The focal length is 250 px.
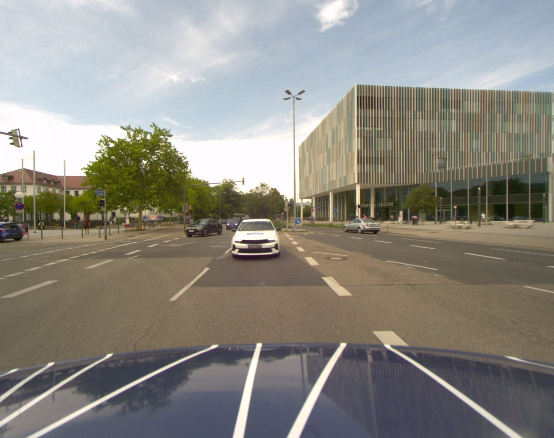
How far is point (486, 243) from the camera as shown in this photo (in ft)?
55.0

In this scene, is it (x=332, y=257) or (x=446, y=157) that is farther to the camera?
(x=446, y=157)

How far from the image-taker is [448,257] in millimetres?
10244

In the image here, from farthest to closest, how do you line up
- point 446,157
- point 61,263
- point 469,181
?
point 446,157, point 469,181, point 61,263

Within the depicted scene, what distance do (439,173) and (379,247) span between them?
47.9 meters

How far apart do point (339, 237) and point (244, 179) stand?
13.8m

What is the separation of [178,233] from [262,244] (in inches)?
798

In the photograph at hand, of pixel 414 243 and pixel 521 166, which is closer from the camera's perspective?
pixel 414 243

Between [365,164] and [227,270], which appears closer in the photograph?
[227,270]

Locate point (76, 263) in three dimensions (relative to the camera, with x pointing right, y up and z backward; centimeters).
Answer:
(-787, -172, -917)

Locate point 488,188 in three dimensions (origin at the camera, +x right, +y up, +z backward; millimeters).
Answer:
(36897, 5338, -46692)

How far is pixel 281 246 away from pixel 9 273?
11195 millimetres

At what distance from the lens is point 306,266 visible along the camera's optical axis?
835 cm

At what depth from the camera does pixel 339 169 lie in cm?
5953

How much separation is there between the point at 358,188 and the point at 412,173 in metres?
11.9

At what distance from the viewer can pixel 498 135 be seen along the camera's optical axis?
56.4 metres

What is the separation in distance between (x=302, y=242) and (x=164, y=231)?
64.5 ft

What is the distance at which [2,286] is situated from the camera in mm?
6237

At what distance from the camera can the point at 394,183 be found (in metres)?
53.4

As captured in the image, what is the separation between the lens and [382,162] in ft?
171

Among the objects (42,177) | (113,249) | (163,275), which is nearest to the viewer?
(163,275)

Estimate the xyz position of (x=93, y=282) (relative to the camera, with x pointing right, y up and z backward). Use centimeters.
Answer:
(-505, -174, -648)

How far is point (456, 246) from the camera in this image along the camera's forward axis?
1470 cm
